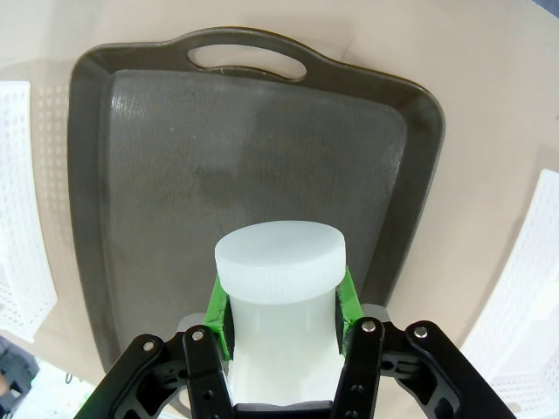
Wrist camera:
**Question:** Give me the range from the camera to the dark tray at pixel (175,175).
A. 24.5 cm
B. 12.2 cm
C. 98.6 cm
D. 49.1 cm
**Answer:** A

**Question:** For the spot at (46,368) and the spot at (512,82), how much farther from the camera is the first?
A. 37.2 cm
B. 60.8 cm
**Answer:** A

**Question:** What is the distance between the camera and the frosted flask at pixel (279,253)?
A. 25.6 cm
B. 12.2 cm
C. 53.7 cm
**Answer:** B

**Question:** how far the frosted flask at pixel (279,253) from the dark tray at pixel (175,175)
A. 32.0 cm
B. 15.7 cm
**Answer:** B

**Question:** From the camera, how far is the spot at (65,255)?
A. 267.2 cm
B. 61.3 cm
C. 29.4 cm
D. 128.0 cm
**Answer:** C

